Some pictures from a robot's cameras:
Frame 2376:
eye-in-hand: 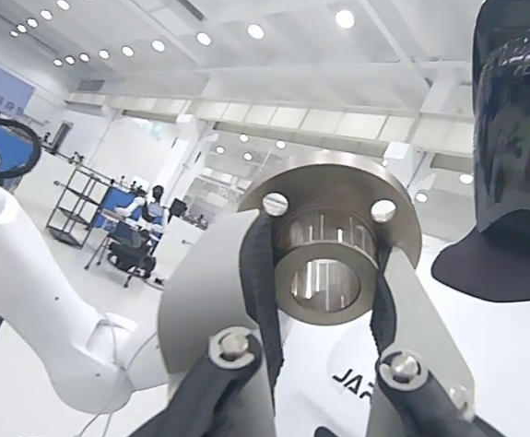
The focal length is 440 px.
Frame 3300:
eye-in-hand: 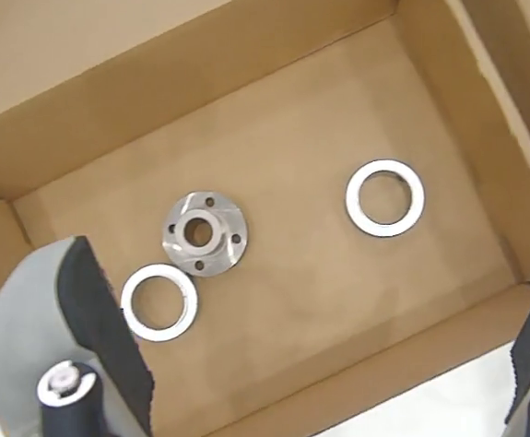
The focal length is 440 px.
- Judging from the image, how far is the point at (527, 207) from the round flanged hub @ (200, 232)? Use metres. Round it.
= 0.2
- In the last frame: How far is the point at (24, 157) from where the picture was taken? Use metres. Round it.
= 0.3
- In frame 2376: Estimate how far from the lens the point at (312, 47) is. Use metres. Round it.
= 7.1
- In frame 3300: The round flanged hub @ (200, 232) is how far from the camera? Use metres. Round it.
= 0.3
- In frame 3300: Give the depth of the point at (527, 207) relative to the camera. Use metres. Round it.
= 0.2
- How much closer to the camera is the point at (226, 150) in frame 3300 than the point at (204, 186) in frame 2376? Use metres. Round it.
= 8.0
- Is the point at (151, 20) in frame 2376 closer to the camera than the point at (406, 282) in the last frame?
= No
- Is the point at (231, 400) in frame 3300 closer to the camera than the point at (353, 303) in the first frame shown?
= No
